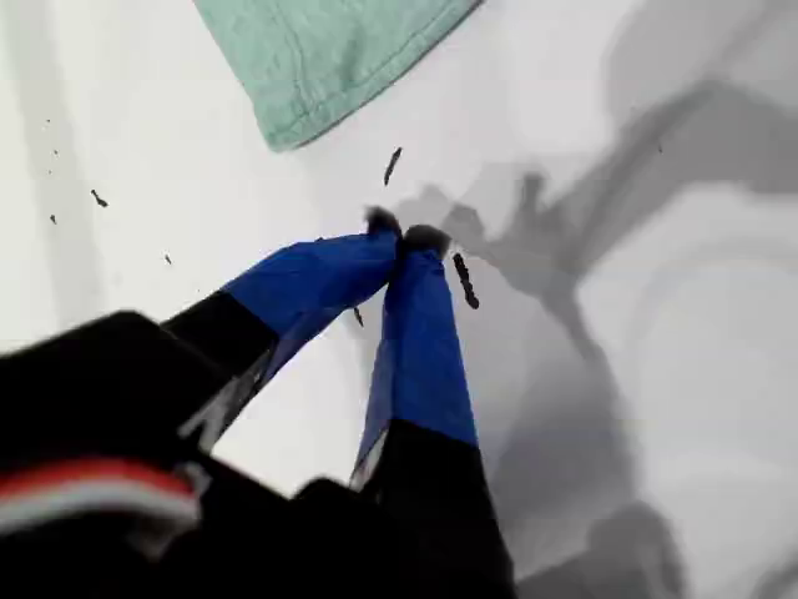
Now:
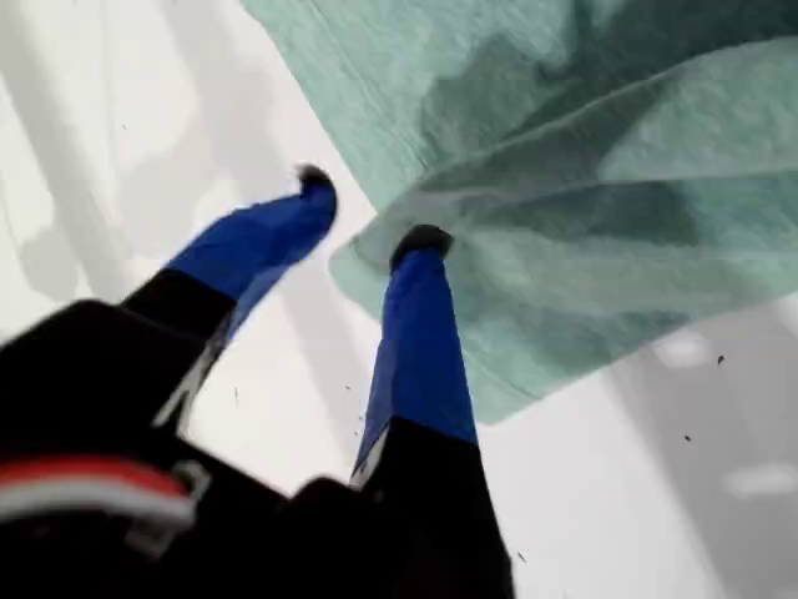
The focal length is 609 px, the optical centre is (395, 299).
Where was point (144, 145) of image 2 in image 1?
out of view
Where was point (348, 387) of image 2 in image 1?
[38, 136]
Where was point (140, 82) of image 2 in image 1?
out of view
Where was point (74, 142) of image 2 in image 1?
out of view
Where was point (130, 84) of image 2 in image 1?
out of view
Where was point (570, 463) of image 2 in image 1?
[222, 173]
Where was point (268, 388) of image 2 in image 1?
out of view
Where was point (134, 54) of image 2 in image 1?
out of view
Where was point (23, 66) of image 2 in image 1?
out of view
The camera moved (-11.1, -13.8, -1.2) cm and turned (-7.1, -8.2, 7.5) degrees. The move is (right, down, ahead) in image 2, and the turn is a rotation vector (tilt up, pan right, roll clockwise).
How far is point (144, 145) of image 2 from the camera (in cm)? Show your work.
Same point in image 1: out of view, so can't triangulate
Depth by eye: about 34.3 cm
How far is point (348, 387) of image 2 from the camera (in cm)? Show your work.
Same point in image 1: (38, 136)
Lens distortion: small
With the camera's turn undone = (38, 136) rotated by (7.1, 8.2, -7.5) degrees = (115, 109)
Disparity in y = 109 - 387 = -278 px
Pixels from centre = 109 - 299 = -190 px
Depth = (focal length * move down - pixels from centre * move ahead) / disparity = (609 * (-13.8) - (-190) * (-1.2)) / (-278) = (-8404.2 - 228) / (-278) = -8632.2 / (-278) = 31.1 cm
